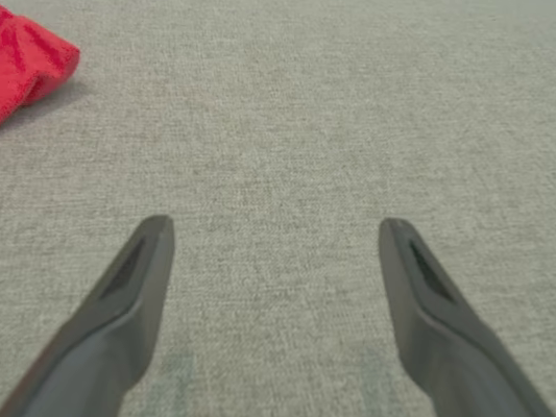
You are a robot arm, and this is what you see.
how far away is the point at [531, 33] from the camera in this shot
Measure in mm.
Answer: 293 millimeters
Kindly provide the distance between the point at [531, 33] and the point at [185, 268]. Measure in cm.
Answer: 25.7 centimeters
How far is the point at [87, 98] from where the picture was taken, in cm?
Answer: 19.3 centimeters
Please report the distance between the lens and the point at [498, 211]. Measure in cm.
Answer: 17.2 centimeters
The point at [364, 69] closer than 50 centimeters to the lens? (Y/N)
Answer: Y
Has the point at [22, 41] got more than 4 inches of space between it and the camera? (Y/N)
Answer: Y
